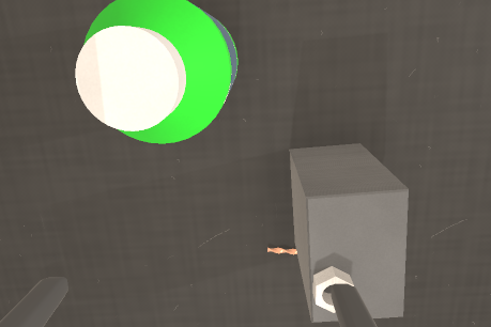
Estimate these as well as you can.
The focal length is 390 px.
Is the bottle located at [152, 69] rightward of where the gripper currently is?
No
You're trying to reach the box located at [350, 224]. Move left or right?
Right
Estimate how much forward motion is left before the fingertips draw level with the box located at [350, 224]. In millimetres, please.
Around 71 millimetres
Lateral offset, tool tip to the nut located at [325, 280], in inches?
Right 1.8 inches
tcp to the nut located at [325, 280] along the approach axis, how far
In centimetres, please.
Around 6.3 centimetres
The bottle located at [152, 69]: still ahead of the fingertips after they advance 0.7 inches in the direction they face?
Yes
